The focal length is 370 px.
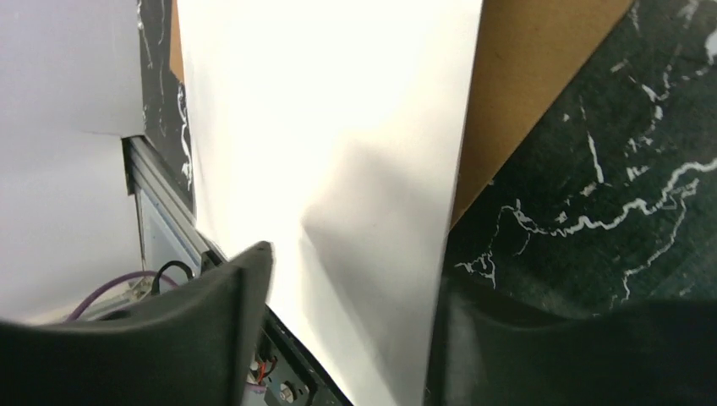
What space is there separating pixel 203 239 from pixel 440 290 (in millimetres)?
354

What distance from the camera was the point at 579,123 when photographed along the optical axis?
0.132 metres

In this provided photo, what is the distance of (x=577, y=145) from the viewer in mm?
134

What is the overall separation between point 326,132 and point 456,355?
114mm

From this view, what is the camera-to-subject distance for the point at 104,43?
1.404 feet

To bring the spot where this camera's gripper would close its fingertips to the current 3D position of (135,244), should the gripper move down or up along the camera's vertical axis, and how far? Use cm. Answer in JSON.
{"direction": "down", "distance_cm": 4.7}

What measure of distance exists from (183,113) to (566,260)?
0.355 meters

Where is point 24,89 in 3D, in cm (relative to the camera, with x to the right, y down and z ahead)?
(-37.1, -13.1, 40.3)

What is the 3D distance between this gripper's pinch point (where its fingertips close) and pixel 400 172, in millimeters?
40

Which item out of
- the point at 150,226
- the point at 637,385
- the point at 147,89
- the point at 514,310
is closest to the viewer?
the point at 637,385

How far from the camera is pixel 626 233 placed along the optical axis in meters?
0.131

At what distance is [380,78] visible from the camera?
0.154 metres

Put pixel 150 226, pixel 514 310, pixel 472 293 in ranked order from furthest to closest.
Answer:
pixel 150 226, pixel 472 293, pixel 514 310

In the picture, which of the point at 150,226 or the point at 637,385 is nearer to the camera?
the point at 637,385

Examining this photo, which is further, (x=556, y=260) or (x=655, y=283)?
(x=556, y=260)

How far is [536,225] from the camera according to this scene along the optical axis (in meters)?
0.152

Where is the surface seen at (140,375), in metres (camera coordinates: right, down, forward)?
(-0.045, 0.035, 0.075)

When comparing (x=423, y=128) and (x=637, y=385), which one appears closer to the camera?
(x=637, y=385)

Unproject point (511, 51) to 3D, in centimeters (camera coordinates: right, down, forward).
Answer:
(5.8, -5.9, 13.9)

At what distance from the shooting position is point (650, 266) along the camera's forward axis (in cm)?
12.8

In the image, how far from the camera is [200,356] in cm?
10.2

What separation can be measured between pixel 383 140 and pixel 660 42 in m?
0.097

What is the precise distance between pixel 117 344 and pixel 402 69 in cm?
13.1

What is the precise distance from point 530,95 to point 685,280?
0.271ft

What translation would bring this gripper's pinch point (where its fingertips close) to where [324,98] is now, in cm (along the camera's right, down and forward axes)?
(-0.9, -7.0, 2.8)

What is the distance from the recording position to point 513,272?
0.540ft

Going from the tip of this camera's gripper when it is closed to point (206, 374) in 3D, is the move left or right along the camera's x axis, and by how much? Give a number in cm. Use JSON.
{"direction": "left", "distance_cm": 3.7}
